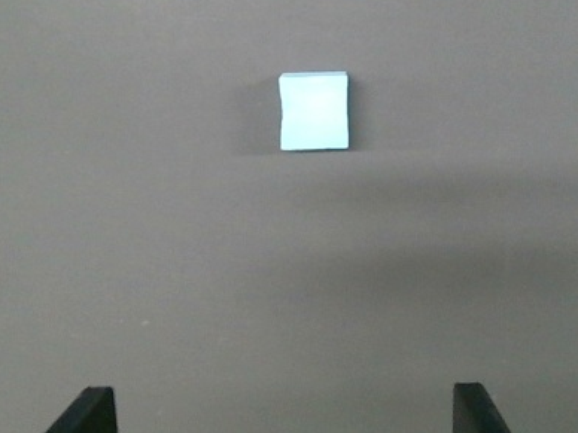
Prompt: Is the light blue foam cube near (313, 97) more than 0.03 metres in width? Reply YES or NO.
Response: YES

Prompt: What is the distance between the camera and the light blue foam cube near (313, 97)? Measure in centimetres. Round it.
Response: 48

